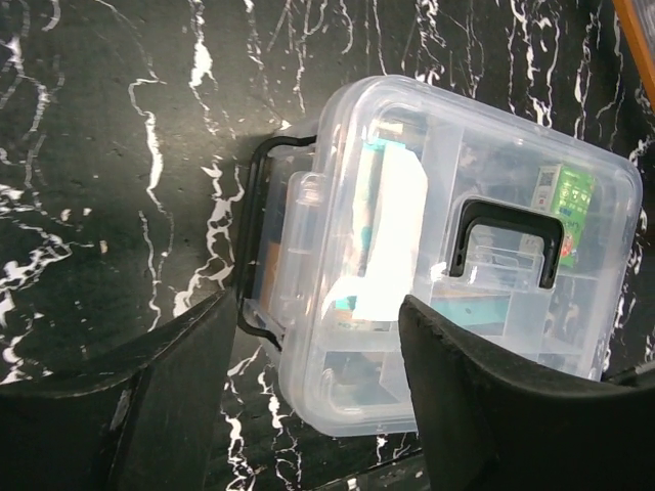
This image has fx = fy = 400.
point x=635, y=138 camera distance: 18 in
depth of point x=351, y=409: 8 in
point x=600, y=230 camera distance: 10 in
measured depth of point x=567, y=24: 15 in
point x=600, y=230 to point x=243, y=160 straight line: 9 in
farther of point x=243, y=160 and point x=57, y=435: point x=243, y=160
